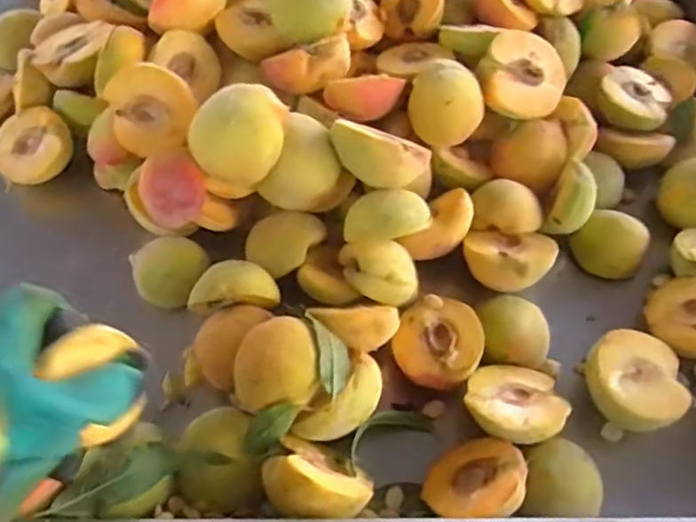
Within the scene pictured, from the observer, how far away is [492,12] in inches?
21.90

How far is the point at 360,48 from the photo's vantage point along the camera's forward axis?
21.49 inches

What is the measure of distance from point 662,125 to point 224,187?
15.07 inches

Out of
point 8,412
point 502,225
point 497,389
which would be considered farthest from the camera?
point 502,225

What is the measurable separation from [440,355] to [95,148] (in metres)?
0.32

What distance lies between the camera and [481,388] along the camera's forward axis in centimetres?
40.3

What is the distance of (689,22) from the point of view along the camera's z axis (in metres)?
0.63

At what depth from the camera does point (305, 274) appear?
0.46 m

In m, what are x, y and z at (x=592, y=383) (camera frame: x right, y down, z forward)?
(0.158, 0.079, 0.411)

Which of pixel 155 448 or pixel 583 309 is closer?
pixel 155 448

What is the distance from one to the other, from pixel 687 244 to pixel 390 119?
24.9 cm

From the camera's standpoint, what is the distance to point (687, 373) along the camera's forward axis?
44.7cm

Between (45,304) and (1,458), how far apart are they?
0.280 ft

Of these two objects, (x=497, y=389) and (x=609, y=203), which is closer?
(x=497, y=389)

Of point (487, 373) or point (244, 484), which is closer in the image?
point (244, 484)

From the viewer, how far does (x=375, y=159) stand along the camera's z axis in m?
0.43

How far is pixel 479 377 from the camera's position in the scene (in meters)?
0.41

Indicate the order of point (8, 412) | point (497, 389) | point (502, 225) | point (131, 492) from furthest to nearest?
point (502, 225)
point (497, 389)
point (131, 492)
point (8, 412)

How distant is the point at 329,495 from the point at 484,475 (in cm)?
9.3

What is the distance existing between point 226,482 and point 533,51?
0.40 m

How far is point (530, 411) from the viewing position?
389 mm

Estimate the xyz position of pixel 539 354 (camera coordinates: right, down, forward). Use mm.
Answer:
(133, 65, 442)

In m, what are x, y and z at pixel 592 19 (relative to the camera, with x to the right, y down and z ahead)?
(0.222, -0.219, 0.577)
